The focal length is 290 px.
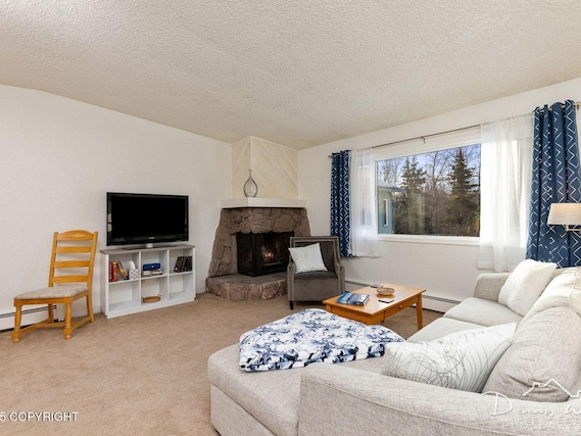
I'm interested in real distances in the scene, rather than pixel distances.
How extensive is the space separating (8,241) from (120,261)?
107 centimetres

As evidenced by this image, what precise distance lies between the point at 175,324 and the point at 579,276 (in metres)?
3.42

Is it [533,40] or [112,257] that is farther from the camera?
[112,257]

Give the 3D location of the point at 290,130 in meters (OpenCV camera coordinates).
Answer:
(0.01, -1.25, 4.13)

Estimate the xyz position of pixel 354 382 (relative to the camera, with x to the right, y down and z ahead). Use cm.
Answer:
(19, 49, 86)

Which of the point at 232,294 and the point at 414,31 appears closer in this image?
the point at 414,31

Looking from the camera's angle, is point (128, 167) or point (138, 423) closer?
point (138, 423)

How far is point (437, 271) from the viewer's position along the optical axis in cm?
349

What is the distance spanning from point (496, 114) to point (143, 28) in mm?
3387

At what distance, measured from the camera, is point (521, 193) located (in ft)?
9.41

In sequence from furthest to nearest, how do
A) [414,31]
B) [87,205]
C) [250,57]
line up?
[87,205]
[250,57]
[414,31]

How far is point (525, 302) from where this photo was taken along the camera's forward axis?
1.97 metres

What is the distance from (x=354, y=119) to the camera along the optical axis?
3.68 m

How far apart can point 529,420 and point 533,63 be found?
288 cm

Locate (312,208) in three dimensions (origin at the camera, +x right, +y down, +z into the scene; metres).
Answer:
(0.39, -0.16, 4.94)

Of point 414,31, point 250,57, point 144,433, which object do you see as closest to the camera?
point 144,433

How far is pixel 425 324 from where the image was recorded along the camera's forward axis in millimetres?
3064

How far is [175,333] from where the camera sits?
115 inches

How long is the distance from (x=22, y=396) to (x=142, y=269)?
195 cm

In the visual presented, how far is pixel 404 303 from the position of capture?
263 cm

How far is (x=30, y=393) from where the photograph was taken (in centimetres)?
193

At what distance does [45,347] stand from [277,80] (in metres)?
3.21

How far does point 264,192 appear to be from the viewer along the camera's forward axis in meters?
4.64
